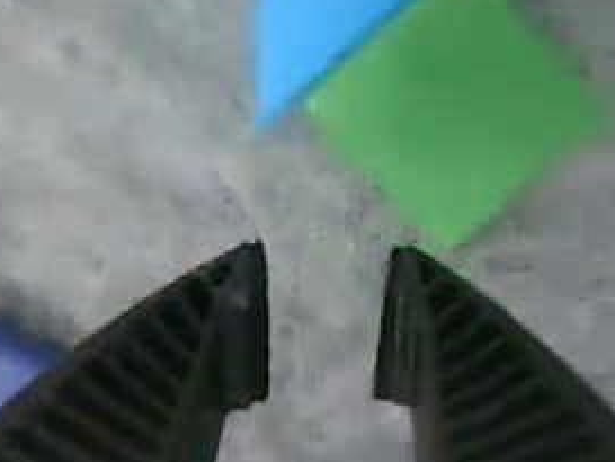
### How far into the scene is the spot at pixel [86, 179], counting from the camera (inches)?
About 6.6 inches.

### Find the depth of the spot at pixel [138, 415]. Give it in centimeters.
About 10.0 centimeters.

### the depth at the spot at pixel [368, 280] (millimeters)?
About 175 millimeters.

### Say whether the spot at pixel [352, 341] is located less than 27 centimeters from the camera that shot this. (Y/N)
Y.

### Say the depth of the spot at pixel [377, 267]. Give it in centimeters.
About 17.4 centimeters.

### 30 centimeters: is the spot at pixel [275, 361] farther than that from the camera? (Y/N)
N.

